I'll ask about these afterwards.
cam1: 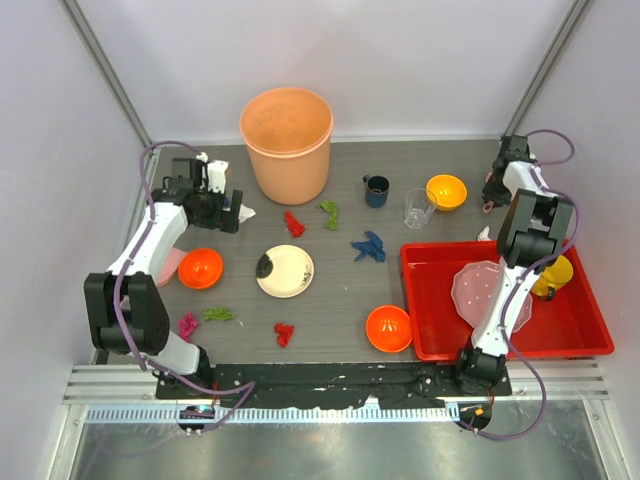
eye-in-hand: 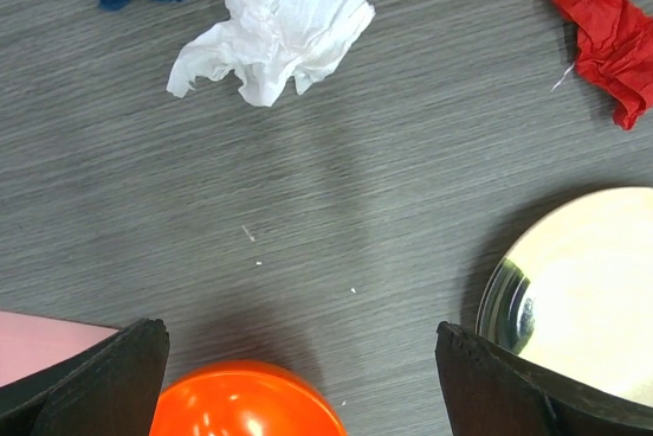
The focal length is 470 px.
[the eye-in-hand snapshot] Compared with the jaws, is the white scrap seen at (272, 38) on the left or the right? left
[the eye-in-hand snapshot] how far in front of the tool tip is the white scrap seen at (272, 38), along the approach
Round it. 5 in
